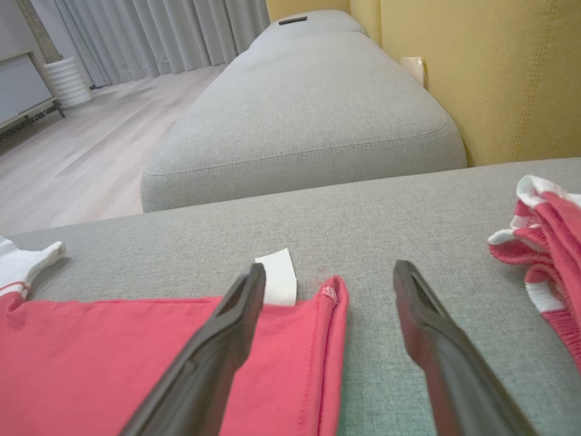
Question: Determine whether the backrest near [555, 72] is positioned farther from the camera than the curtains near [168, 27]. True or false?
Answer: False

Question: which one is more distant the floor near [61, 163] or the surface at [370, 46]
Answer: The floor near [61, 163]

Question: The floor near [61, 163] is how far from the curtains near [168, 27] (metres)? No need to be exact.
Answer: Around 2.16 metres

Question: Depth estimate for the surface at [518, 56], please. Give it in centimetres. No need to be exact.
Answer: Around 38 centimetres

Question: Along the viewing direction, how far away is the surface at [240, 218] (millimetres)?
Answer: Around 300 millimetres

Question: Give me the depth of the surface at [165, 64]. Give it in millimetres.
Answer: Around 3514 millimetres

